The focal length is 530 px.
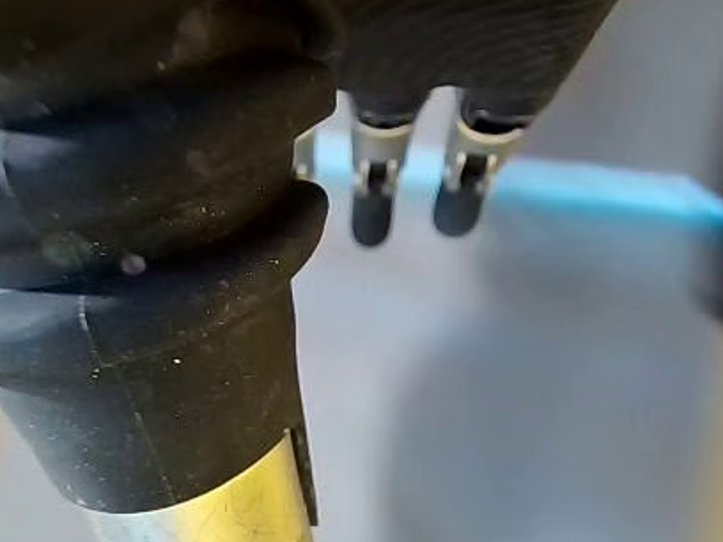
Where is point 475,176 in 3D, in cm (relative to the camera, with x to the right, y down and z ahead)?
(3.6, -3.0, 18.2)

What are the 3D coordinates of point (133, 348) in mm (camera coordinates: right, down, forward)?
(-27, 9, 60)

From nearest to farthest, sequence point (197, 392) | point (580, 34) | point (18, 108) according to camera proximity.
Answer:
point (18, 108), point (197, 392), point (580, 34)

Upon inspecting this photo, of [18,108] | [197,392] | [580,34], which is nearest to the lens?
[18,108]

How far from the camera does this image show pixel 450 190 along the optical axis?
197 millimetres

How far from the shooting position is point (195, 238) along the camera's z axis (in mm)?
62

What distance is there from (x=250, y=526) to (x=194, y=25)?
6.9cm

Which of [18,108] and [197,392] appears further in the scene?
[197,392]

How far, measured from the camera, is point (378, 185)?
191 mm

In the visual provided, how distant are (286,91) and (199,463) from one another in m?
0.051

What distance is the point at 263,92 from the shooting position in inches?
2.30

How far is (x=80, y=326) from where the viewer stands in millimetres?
58

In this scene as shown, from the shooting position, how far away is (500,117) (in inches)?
5.46

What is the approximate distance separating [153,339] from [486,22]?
69 millimetres

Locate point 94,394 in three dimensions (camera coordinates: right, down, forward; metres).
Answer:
(-0.034, 0.016, 0.064)

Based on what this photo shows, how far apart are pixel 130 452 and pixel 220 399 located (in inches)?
0.56

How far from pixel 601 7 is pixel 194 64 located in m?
0.069

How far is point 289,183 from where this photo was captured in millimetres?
74

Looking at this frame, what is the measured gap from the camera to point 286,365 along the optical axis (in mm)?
78

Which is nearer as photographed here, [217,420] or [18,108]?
[18,108]

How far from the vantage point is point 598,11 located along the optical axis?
9.2 cm
